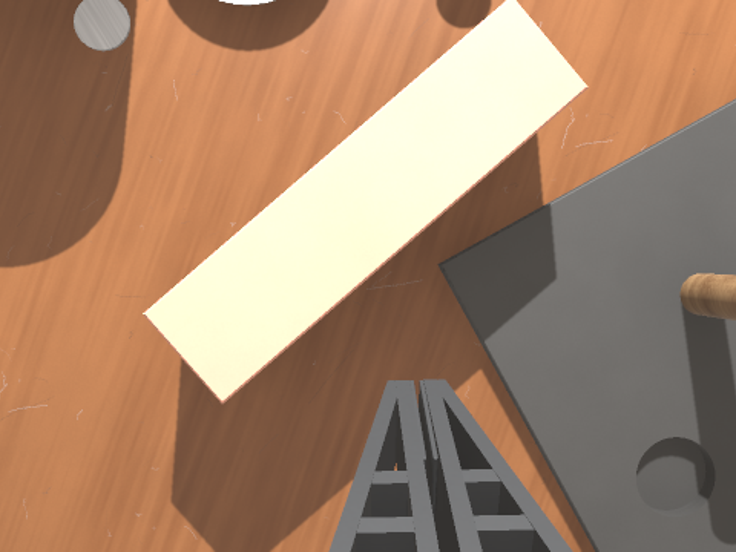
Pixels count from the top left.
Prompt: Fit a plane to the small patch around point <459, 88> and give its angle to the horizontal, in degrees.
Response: ~0 degrees.

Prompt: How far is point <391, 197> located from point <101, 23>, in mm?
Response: ~147 millimetres.

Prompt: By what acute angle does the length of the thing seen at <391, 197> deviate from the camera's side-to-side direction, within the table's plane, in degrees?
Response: ~41 degrees.

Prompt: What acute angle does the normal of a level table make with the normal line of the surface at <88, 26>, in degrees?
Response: ~0 degrees.

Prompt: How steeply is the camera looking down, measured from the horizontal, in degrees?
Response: ~87 degrees.

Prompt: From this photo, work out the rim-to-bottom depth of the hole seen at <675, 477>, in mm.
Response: ~7 millimetres.

